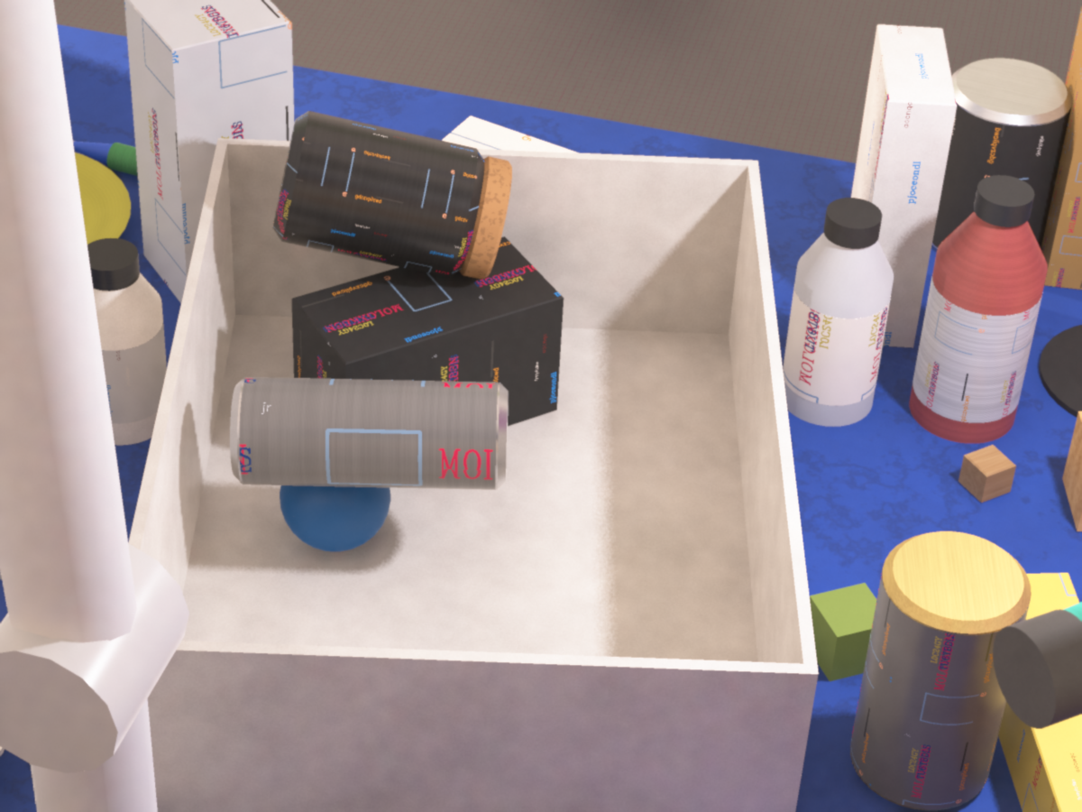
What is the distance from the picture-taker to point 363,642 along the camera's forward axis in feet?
3.767

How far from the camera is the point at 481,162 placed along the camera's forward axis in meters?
1.225

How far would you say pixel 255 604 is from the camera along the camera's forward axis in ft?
3.825

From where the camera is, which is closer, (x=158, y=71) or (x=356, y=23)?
(x=158, y=71)

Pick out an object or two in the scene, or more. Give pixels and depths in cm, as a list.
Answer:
- can (369, 433): 112.0 cm
- bottle (980, 318): 124.2 cm

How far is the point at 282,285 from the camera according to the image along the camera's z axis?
134.2 cm

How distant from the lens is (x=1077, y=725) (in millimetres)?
1068

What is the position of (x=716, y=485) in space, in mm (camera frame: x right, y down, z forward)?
(95, 43, 1253)

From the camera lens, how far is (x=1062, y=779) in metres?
1.042

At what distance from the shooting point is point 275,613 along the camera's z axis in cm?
116.1

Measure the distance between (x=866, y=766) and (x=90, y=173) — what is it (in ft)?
2.114

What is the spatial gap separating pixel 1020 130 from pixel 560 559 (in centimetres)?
39.8

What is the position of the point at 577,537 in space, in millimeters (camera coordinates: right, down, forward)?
(19, 69, 1216)

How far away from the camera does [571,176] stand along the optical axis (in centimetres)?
129.3

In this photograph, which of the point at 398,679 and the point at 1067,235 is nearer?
the point at 398,679

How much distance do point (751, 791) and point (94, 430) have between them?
37.1 cm

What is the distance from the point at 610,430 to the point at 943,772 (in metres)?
0.309

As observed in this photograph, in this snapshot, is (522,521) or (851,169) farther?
(851,169)
